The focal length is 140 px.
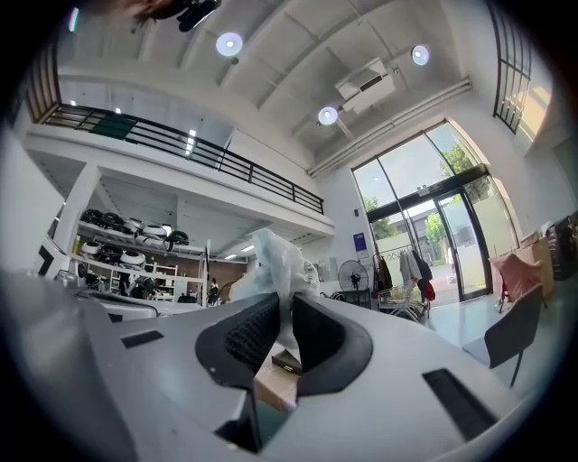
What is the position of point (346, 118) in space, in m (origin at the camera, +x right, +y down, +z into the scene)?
(1.229, -2.443, 2.382)

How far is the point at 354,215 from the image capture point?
2664mm

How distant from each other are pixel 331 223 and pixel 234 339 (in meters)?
3.082

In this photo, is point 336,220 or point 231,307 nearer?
point 231,307

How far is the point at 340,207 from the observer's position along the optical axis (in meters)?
2.936

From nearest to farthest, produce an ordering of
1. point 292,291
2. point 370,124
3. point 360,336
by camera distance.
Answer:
point 360,336 < point 292,291 < point 370,124

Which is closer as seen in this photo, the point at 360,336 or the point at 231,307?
the point at 360,336

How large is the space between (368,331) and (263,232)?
0.095 m

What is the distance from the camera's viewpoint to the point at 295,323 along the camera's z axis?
9.9cm

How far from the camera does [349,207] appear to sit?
2789 mm

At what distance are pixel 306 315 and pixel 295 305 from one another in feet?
0.045

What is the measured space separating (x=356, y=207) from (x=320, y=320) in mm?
2965

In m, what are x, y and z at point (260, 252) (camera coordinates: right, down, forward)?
(-0.024, 0.018, 0.109)

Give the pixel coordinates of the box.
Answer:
(287, 364)

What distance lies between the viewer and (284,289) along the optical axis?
0.101 meters

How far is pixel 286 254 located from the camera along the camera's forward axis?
0.107m

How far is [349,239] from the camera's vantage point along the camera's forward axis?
264.9cm

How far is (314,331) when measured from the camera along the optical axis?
0.078 m
